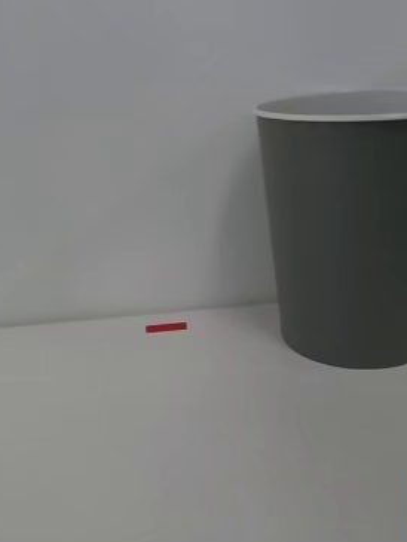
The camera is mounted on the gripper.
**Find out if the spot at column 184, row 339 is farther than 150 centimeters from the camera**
Nope

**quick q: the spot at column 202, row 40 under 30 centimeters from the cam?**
Nope

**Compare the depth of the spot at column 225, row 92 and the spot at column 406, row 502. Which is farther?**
spot at column 225, row 92

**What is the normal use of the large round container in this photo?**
Holding waste

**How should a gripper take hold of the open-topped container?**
It should grasp the rim gently, with one finger inside and one outside the wall.

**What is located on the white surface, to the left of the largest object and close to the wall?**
A small red strip

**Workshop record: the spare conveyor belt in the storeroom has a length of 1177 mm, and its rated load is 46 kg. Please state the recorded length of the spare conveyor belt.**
The recorded length of the spare conveyor belt is 1177 mm.

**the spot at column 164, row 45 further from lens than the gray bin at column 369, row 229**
Yep

